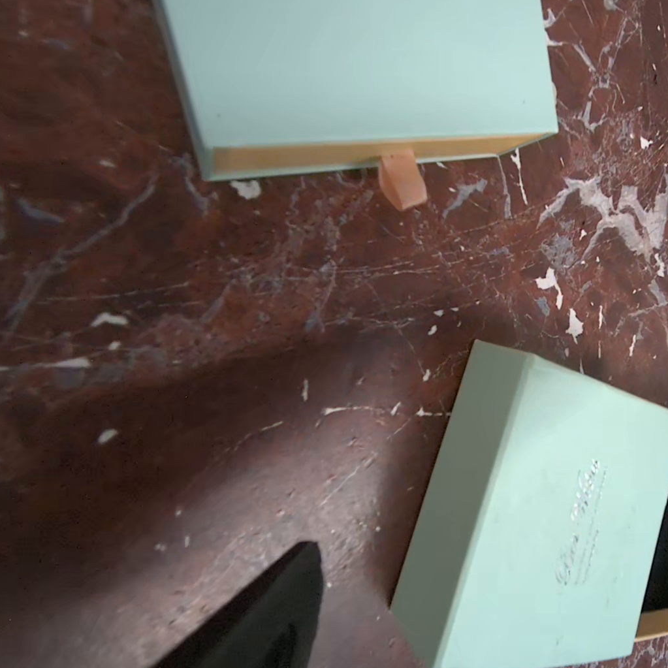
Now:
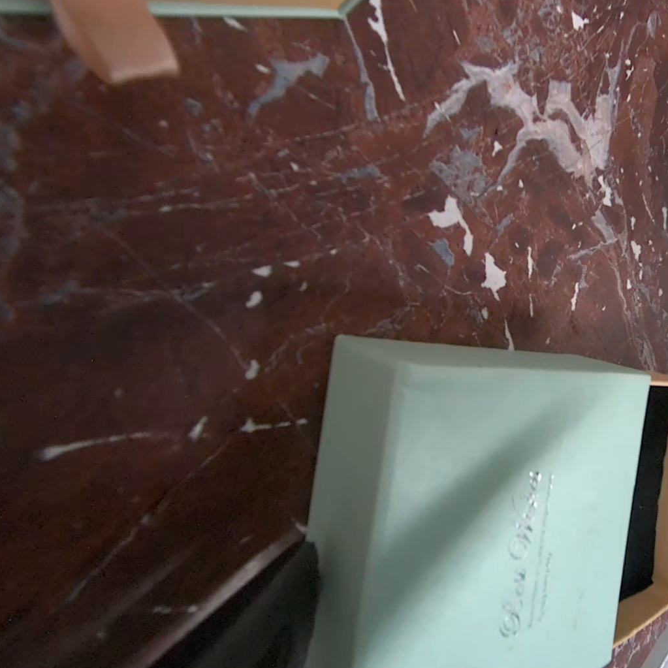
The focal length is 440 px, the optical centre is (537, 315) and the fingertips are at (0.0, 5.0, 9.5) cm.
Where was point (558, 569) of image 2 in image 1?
[601, 547]
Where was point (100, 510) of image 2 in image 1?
[344, 451]
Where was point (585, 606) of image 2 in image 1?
[617, 590]
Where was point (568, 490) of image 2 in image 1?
[616, 485]
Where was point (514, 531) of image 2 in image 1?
[575, 499]
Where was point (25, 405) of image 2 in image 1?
[321, 381]
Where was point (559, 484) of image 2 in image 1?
[611, 477]
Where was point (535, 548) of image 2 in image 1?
[588, 521]
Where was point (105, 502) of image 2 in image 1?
[347, 446]
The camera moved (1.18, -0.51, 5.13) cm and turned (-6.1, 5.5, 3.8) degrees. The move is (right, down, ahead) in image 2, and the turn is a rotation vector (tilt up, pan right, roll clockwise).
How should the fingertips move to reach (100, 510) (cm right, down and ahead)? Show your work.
Same point in image 1: (344, 451)
Lens distortion: small
With the camera's turn undone = (344, 451) rotated by (6.1, -5.5, -3.8) degrees = (306, 420)
Parallax in x = 306 - 100 = 206 px
Pixels from centre = 306 - 537 = -231 px
Depth = (focal length * move right - pixels from centre * move ahead) / parallax = (440 * 1.18 - (-231) * 5.13) / 206 = (519.2 - (-1185.03)) / 206 = 1704.23 / 206 = 8.3 cm
Right of the camera: about -8.3 cm
Down from the camera: about 3.5 cm
Offset = (right, down, depth) - fingertips = (-8.3, 3.5, 8.3) - (0.0, 5.0, 9.5) = (-8.3, -1.5, -1.2) cm
If I closed now, would that point be between the fingertips? no
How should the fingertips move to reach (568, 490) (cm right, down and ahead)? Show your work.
Same point in image 1: (616, 485)
Lens distortion: small
With the camera's turn undone = (616, 485) rotated by (6.1, -5.5, -3.8) degrees = (580, 427)
Parallax in y = 427 - 490 = -63 px
Pixels from centre = 427 - 315 = 112 px
Depth = (focal length * move down - pixels from centre * move ahead) / parallax = (440 * (-0.51) - 112 * 5.13) / (-63) = (-224.4 - 574.56) / (-63) = -798.96 / (-63) = 12.7 cm
Right of the camera: about 0.9 cm
Down from the camera: about 4.7 cm
Offset = (right, down, depth) - fingertips = (0.9, 4.7, 12.7) - (0.0, 5.0, 9.5) = (0.9, -0.3, 3.2) cm
If I closed now, would that point be between the fingertips? no
